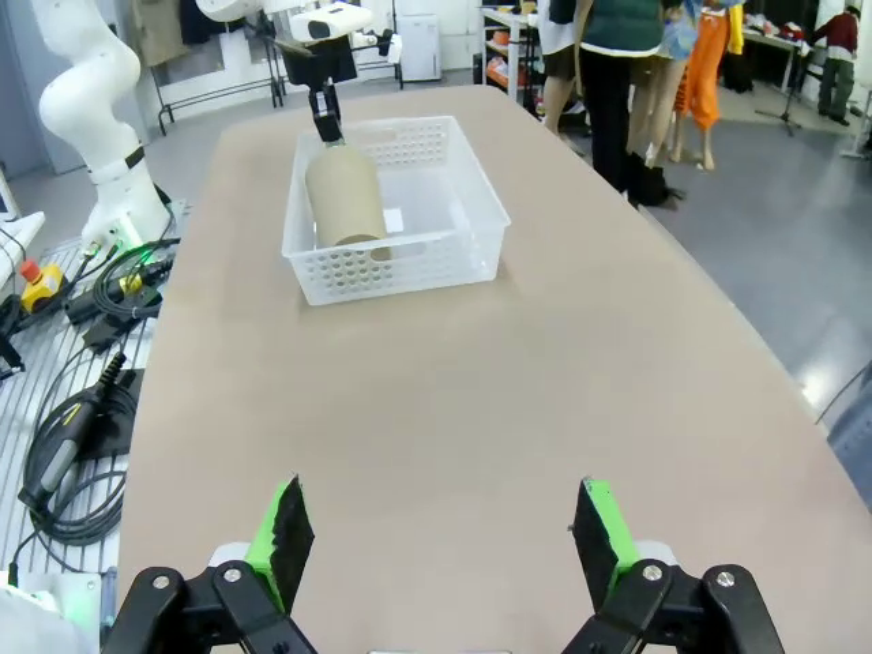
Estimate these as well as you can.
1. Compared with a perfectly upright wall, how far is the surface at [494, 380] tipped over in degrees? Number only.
90
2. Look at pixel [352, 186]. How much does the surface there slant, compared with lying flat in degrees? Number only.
14
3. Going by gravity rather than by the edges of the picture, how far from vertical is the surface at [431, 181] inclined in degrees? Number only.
88
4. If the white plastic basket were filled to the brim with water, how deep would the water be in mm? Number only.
75
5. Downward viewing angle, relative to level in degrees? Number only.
44
